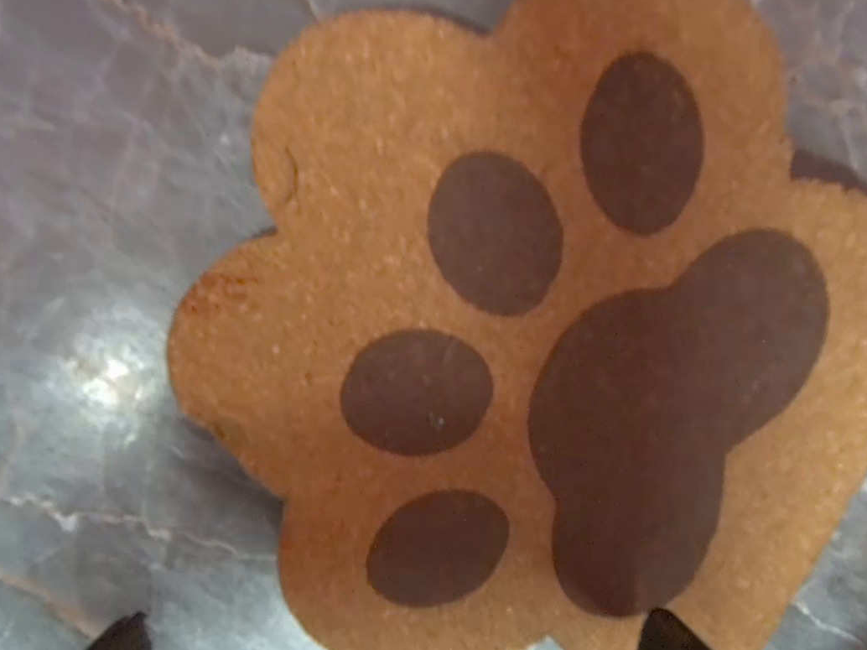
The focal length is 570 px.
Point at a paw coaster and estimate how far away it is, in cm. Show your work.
Location: (552, 310)
Opposite edges: (265, 486), (827, 183)
Size in pixels = √((827 − 265)² + (486 − 183)²) = 638 px
Real size ≈ 10.8 cm
Distance = focal length × real size ÷ size in pixels = 570 × 10.8 ÷ 638 = 9.6 cm
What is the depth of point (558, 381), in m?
0.098
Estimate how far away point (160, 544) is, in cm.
10.1
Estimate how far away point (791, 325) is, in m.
0.100
